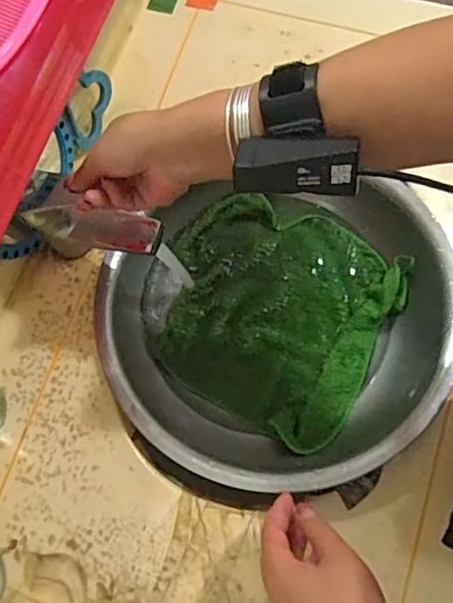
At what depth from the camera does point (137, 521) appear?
0.57 meters

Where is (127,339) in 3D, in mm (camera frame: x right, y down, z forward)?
(-108, 40, 649)

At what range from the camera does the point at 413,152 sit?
35.9cm

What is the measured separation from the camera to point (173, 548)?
0.56 meters

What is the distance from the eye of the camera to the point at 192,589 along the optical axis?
55.5 cm

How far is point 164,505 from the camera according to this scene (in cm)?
57.3

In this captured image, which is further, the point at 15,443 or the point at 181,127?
the point at 15,443

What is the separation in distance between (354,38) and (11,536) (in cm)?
64.6

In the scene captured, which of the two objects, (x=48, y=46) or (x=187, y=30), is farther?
(x=187, y=30)

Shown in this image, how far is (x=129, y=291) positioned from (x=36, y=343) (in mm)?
116

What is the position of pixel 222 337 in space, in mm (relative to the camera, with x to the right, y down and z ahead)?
(-5, 39, 661)

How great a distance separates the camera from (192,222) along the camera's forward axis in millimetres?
690

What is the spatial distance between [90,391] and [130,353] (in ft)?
0.20

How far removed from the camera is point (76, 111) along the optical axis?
2.170ft

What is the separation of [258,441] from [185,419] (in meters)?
0.08

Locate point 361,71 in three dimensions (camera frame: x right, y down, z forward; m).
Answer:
(0.077, -0.132, 0.341)

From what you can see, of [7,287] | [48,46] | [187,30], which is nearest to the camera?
[48,46]

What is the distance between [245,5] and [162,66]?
0.405 feet

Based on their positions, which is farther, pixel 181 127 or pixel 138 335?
pixel 138 335

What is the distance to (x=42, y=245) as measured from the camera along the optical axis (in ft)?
2.06

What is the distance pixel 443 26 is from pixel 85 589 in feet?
1.76

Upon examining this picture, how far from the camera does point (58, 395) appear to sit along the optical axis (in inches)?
23.66

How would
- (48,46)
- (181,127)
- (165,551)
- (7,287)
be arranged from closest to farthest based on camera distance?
1. (181,127)
2. (48,46)
3. (165,551)
4. (7,287)
